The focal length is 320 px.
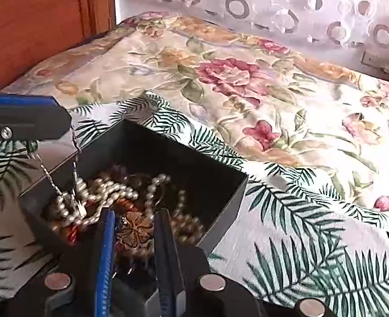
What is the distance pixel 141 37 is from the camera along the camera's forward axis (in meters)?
1.188

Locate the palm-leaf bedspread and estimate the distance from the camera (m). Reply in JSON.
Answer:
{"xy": [321, 259], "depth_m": 0.263}

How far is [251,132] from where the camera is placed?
84.9cm

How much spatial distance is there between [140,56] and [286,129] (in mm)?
569

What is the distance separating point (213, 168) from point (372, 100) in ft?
3.417

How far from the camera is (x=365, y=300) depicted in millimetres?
232

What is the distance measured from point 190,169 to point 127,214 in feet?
0.212

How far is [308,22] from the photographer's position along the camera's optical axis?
179.0 centimetres

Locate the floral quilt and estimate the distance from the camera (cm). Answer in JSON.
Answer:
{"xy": [241, 78], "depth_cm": 107.6}

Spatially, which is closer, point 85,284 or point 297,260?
point 85,284

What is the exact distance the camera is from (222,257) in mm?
261

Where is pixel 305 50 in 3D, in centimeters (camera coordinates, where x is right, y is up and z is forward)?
(73.1, 66.2, 190.8)

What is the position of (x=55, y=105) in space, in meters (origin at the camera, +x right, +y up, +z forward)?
(-0.071, 0.027, 0.155)

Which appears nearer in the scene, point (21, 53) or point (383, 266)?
point (383, 266)

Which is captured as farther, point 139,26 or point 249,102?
point 139,26

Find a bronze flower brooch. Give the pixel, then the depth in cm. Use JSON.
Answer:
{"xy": [133, 227], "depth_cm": 24.3}

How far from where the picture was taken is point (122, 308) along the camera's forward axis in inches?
8.29

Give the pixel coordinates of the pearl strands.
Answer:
(101, 197)

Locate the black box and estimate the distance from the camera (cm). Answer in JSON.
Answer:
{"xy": [220, 214], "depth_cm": 22.2}

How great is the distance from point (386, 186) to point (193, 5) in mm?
1748

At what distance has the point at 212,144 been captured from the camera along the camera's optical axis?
786mm

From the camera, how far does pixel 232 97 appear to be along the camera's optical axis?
971 millimetres
